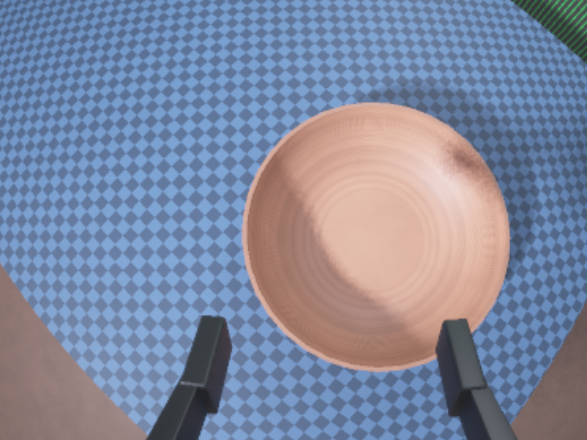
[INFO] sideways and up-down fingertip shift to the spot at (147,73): left: 16.7 cm, up: 4.0 cm
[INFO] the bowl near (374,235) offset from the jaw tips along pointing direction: 15.8 cm
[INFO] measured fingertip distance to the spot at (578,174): 31.9 cm
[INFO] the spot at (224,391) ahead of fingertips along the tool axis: 6.8 cm
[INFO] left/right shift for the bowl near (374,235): right: 2.8 cm
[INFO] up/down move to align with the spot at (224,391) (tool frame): down: 15.0 cm
